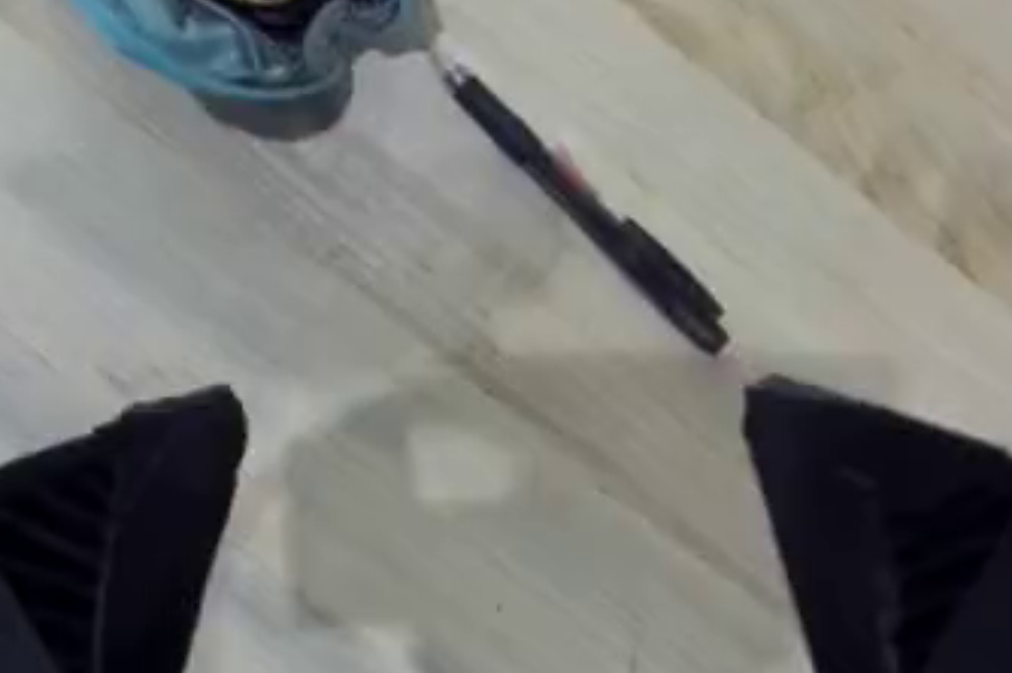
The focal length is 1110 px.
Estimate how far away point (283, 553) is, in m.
0.381
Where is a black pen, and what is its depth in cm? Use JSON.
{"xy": [580, 210], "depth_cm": 38.4}
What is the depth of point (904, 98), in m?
0.391
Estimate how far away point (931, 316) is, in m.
0.391
